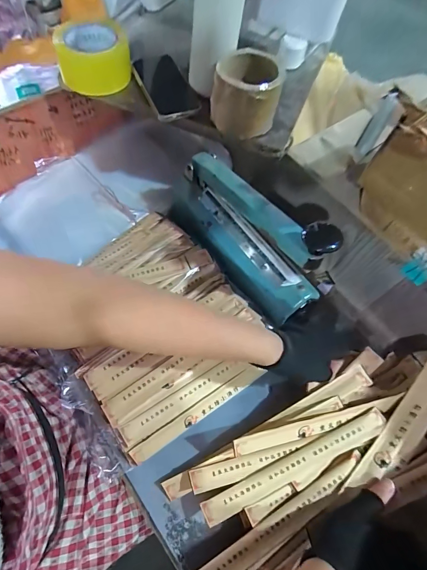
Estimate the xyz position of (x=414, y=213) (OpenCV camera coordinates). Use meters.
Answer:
(0.259, -0.081, 0.473)

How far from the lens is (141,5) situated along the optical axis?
66.7cm

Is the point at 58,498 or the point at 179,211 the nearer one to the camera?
the point at 58,498

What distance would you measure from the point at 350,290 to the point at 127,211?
410 mm

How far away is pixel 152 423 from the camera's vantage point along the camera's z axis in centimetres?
37.7

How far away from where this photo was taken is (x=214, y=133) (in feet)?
1.791

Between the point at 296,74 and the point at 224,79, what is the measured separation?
0.213m

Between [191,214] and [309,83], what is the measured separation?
0.280m

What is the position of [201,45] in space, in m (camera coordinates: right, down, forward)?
(-0.030, -0.334, 0.534)

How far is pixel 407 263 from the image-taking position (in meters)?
0.468

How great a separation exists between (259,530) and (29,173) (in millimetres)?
723

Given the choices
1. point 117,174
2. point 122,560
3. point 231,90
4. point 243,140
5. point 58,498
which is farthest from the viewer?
point 122,560

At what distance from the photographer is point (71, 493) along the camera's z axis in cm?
33.7

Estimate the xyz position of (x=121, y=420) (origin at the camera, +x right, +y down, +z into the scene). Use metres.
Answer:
(-0.126, 0.184, 0.361)

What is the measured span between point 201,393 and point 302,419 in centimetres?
13.8

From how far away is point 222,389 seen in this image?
0.424 m

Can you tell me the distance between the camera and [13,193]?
576mm

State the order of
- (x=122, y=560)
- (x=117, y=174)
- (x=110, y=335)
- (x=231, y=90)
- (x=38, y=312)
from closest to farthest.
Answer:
(x=38, y=312) → (x=110, y=335) → (x=231, y=90) → (x=117, y=174) → (x=122, y=560)

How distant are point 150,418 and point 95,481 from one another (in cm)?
12.0

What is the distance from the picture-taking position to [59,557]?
0.968ft

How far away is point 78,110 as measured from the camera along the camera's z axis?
604 mm

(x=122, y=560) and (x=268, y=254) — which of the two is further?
(x=122, y=560)

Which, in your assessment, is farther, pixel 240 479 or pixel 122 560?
pixel 122 560
